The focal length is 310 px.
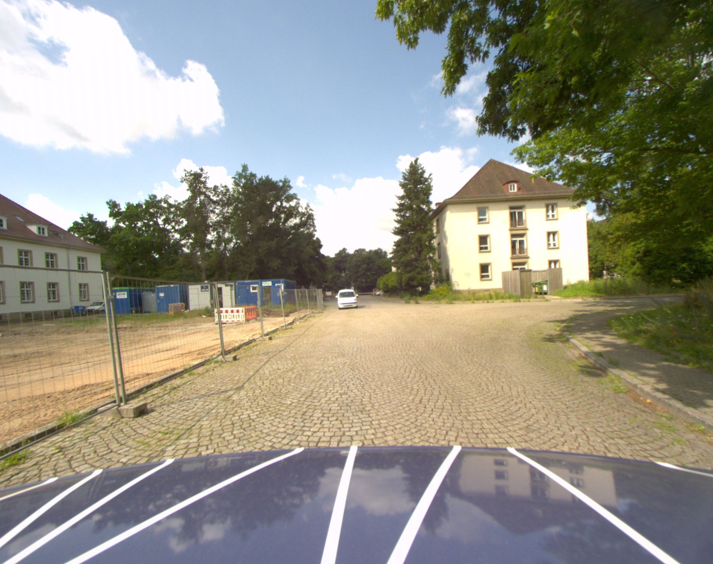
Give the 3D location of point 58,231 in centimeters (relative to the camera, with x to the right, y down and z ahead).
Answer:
(-4081, -687, 4203)

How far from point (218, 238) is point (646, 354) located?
55.3 m

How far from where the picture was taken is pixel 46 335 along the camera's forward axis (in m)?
20.9

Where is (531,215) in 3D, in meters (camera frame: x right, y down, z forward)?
(21.47, -8.03, 38.06)

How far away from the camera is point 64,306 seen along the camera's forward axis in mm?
39351

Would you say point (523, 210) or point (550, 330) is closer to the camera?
point (550, 330)

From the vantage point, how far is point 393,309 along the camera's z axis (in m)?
23.6

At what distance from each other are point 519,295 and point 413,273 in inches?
517

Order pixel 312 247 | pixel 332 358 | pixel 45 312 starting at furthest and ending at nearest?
1. pixel 312 247
2. pixel 45 312
3. pixel 332 358

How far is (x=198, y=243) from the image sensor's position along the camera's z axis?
51251 mm

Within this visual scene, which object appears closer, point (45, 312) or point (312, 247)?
point (45, 312)

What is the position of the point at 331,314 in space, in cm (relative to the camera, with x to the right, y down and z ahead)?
(-192, 252, 2351)

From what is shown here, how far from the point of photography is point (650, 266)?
26.3 meters

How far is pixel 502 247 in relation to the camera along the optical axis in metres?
38.0

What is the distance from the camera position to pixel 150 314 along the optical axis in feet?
89.6

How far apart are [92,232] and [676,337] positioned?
271 feet

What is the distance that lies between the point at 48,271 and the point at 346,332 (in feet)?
149

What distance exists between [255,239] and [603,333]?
49.2 meters

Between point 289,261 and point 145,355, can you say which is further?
point 289,261

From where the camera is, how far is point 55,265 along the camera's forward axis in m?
38.8

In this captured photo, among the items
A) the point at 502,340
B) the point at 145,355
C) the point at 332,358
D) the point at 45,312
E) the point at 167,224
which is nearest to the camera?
the point at 332,358

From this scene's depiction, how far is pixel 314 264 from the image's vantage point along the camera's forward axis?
71.2m

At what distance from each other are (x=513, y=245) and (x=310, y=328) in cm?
3664
